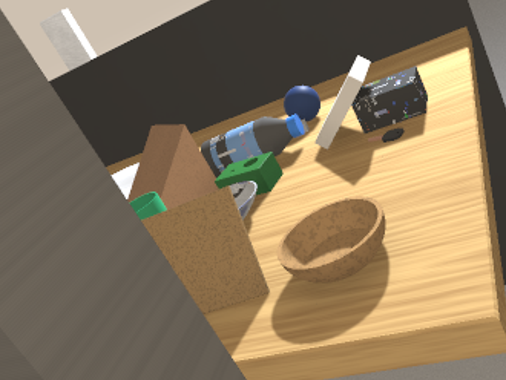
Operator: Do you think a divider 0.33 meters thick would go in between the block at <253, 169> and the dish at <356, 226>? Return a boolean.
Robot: false
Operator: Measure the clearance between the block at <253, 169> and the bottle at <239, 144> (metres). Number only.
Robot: 0.03
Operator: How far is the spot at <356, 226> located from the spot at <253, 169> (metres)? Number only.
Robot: 0.21
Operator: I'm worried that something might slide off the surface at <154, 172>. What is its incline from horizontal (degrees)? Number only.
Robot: 39
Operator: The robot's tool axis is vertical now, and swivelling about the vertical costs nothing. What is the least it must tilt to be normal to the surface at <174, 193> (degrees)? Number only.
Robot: 90
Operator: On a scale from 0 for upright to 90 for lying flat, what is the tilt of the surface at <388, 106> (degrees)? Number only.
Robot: 0
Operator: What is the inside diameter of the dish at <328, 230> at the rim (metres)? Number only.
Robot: 0.09
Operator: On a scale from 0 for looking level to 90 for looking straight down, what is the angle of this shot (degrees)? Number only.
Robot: 20
